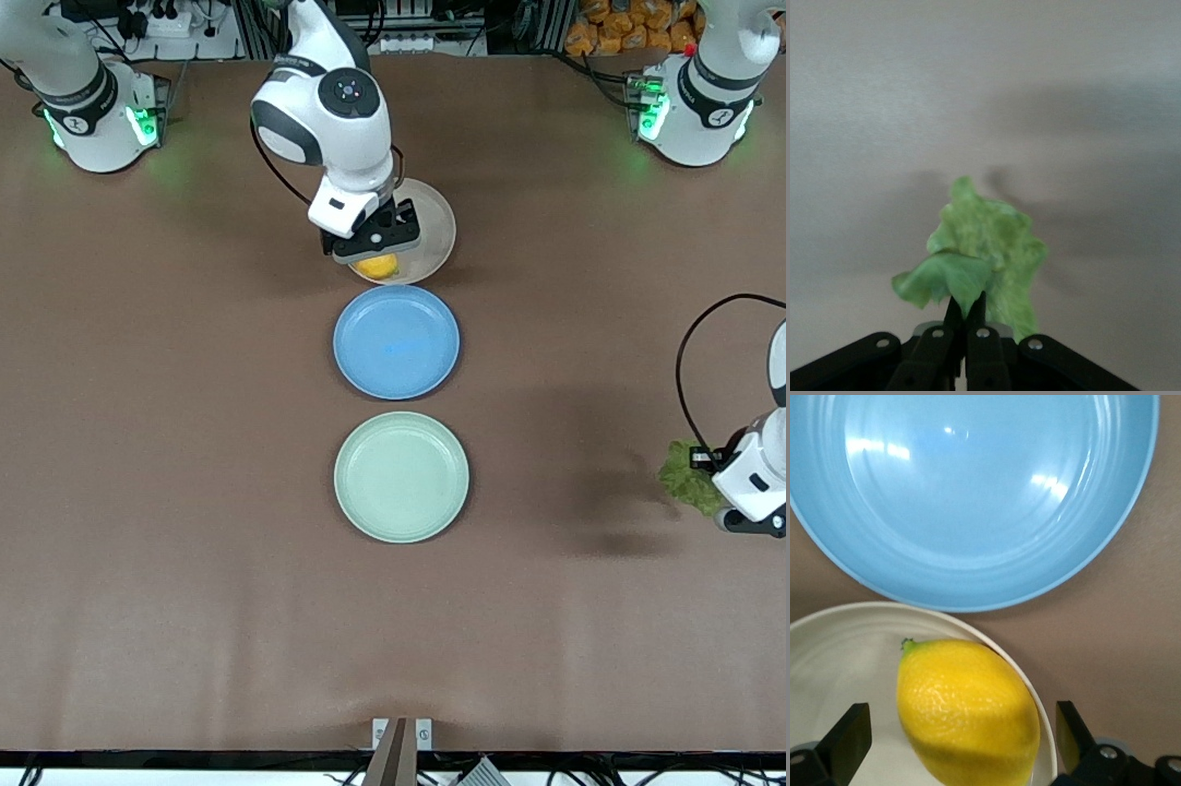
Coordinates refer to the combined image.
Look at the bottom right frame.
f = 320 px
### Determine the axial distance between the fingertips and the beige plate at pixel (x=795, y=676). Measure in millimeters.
~27 mm

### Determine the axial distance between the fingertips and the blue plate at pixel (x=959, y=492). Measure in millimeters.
~34 mm

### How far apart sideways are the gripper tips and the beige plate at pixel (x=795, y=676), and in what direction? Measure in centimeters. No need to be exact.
Left: 10 cm

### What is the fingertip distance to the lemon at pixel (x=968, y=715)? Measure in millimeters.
~21 mm

